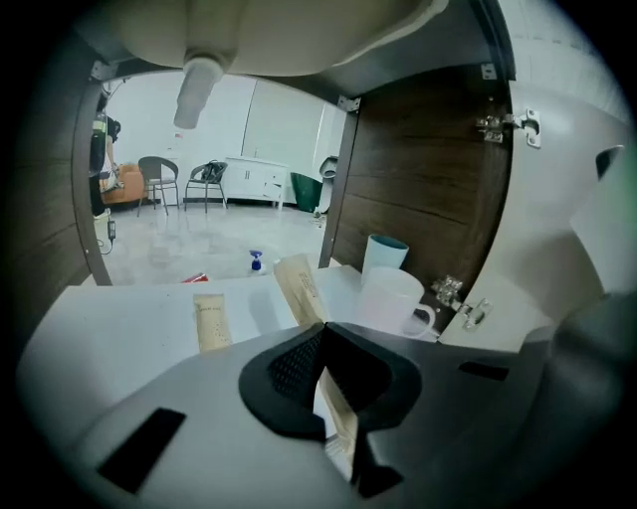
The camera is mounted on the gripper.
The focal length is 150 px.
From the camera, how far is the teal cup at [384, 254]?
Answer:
259 millimetres
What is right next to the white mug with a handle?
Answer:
A cup with a teal inside is right next to the mug.
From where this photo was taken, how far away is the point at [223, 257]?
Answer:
782 millimetres
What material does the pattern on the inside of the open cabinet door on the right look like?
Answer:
Wood
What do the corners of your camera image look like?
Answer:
Dark and rounded off
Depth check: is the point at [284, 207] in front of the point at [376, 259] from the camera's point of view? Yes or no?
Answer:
No
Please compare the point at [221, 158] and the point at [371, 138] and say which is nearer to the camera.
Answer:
The point at [371, 138]
